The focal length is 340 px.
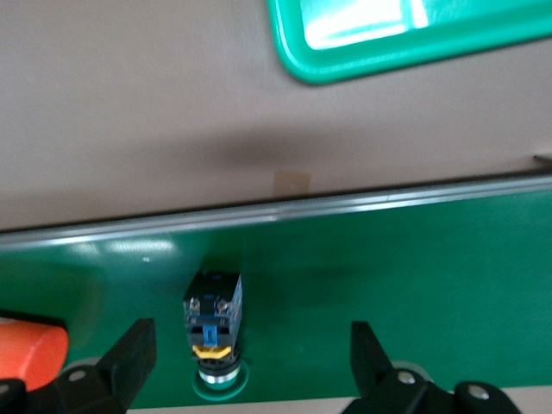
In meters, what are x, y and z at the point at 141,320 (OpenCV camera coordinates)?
(-0.059, 0.048, 0.143)

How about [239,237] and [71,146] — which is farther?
[71,146]

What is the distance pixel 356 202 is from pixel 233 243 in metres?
0.08

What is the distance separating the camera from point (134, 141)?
0.868 ft

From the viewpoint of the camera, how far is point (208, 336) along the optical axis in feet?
0.66

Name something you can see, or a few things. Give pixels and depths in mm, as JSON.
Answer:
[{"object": "belt green button", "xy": [213, 331], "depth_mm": 201}]

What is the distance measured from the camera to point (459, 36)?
219mm

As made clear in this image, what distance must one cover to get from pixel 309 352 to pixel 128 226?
0.504 feet

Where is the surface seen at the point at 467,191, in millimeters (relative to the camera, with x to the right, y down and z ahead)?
(117, -10, 206)

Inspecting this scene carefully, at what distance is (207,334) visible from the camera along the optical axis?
20.2 cm

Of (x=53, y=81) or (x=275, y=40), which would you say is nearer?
(x=275, y=40)

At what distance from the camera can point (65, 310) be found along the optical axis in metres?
0.24

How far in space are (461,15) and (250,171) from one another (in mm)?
183

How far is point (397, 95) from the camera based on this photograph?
24.3 centimetres

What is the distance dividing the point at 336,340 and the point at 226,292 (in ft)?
0.29

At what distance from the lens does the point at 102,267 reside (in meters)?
0.23

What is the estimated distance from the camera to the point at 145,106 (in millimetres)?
255

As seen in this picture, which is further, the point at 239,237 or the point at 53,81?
the point at 53,81
